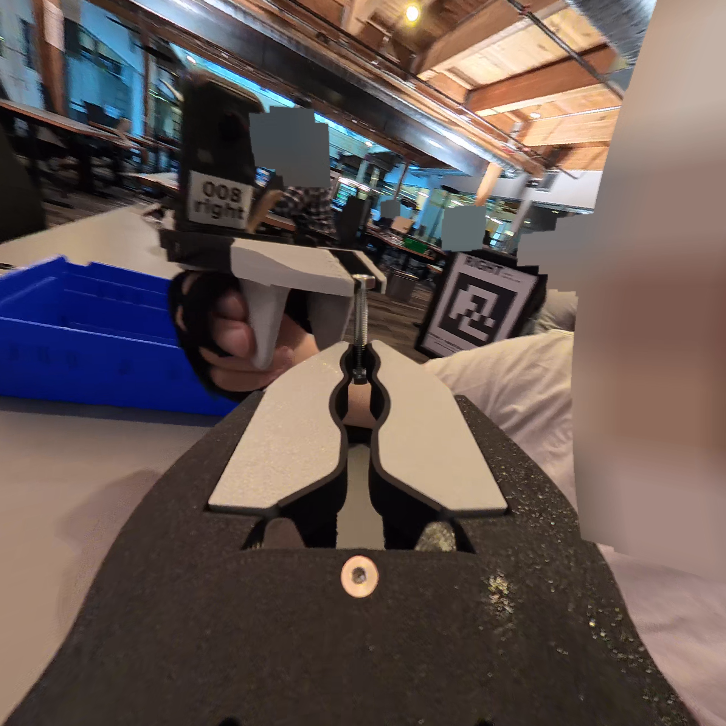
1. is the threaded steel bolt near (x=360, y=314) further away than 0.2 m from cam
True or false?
False
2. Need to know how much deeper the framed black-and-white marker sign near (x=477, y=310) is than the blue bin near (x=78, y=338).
0.453 m
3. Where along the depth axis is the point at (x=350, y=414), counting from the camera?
0.421 m
